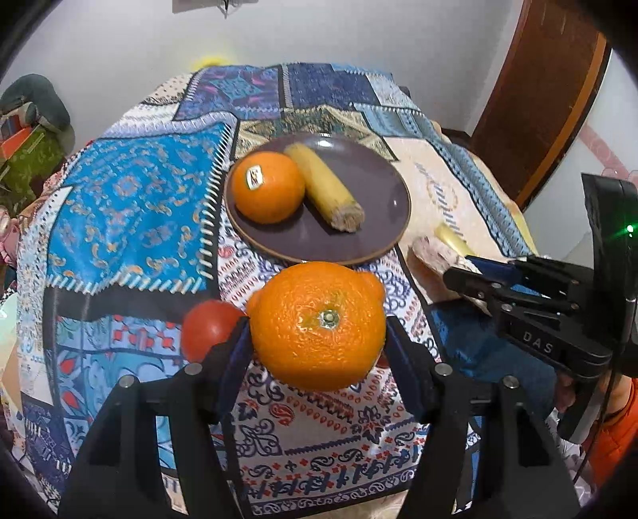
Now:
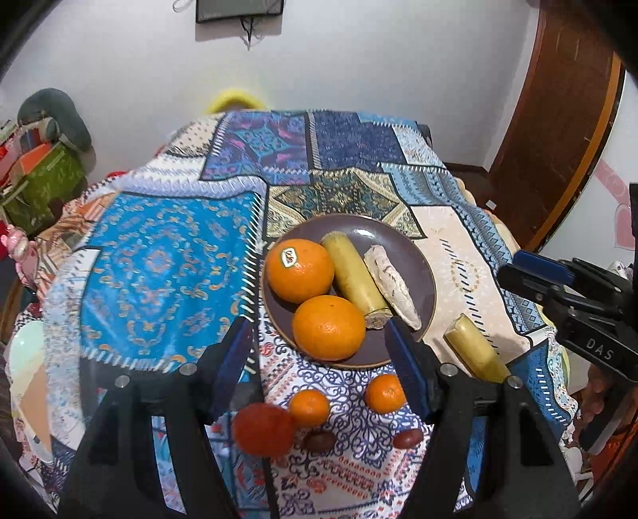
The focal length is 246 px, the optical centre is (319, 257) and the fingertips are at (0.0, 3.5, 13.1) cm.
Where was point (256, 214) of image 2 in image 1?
[225, 140]
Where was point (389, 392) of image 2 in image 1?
[363, 285]
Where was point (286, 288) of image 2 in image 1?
[249, 197]
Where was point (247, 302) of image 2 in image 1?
[209, 208]
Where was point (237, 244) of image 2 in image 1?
[204, 162]
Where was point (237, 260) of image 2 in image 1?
[203, 174]
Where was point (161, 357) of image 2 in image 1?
[118, 269]
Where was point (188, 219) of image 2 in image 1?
[159, 150]
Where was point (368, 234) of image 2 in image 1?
[336, 148]
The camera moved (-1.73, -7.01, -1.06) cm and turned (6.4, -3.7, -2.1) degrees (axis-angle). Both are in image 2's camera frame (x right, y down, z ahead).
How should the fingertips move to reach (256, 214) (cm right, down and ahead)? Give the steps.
In image 1: (225, 140)
Lens distortion: too large to triangulate
Depth by eye ~ 32.2 cm
Right of the camera ~ -8.5 cm
Down from the camera ~ -5.8 cm
Offset = (right, down, depth) - fingertips = (-8.5, -5.8, 32.2) - (0.0, 3.5, 13.1) = (-8.5, -9.3, 19.1) cm
Between the fingers? no
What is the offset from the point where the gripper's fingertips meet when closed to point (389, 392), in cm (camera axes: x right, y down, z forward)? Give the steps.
In image 1: (363, 285)
Lens distortion: too large to triangulate
Depth by eye ~ 17.5 cm
Right of the camera ~ 5.7 cm
Down from the camera ~ 11.1 cm
Offset = (right, down, depth) - fingertips = (5.7, 11.1, 17.5) - (0.0, 3.5, 13.1) = (5.7, 7.6, 4.4) cm
Between the fingers? no
